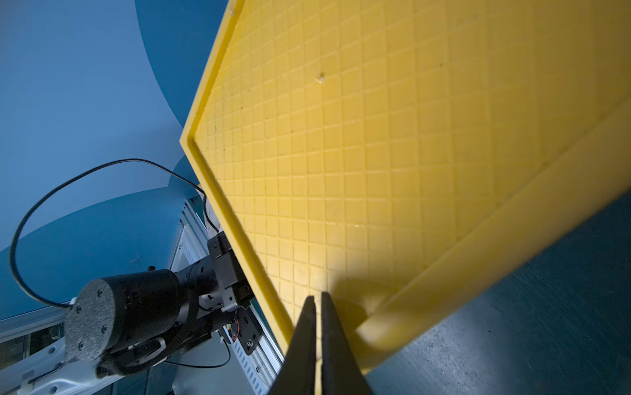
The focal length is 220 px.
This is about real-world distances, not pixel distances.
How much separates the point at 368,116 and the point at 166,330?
27.0 centimetres

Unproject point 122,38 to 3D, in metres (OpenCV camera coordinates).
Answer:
(-0.361, -0.265, 0.415)

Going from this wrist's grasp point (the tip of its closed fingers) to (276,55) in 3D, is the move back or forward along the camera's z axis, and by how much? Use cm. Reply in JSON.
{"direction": "forward", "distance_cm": 2.3}

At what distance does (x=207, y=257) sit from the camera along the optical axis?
236 millimetres

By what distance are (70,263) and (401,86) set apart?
0.85 metres

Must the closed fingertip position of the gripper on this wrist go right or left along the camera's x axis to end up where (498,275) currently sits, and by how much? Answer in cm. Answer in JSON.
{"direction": "right", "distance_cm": 5.4}

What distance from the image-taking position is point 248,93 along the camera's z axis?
5.25 inches

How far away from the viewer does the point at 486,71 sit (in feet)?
0.21

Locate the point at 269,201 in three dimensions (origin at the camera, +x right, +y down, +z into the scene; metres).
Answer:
(-0.025, 0.006, 0.123)

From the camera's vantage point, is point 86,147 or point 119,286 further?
point 86,147

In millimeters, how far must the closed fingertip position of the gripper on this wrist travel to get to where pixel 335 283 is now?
15

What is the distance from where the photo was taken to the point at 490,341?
0.770 ft

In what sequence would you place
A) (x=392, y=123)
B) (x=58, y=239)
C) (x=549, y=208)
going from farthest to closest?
(x=58, y=239) > (x=392, y=123) > (x=549, y=208)

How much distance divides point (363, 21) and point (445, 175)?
0.210 feet

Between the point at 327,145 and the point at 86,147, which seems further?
the point at 86,147

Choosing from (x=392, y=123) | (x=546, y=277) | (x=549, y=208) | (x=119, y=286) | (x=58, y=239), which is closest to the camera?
(x=549, y=208)

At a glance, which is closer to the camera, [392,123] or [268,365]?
[392,123]

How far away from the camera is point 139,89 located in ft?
1.54

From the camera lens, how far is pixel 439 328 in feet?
0.86

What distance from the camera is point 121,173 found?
53.6 centimetres

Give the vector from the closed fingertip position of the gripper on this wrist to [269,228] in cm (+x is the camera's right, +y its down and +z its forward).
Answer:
(-2.6, -3.1, 2.9)

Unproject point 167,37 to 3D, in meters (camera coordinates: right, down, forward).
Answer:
(-0.302, -0.292, 0.454)

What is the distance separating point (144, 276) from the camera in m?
0.21

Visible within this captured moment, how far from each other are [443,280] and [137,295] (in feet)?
0.78

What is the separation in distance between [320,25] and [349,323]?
0.12 m

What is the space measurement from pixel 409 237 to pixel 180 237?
77.9cm

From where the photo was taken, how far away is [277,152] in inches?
4.66
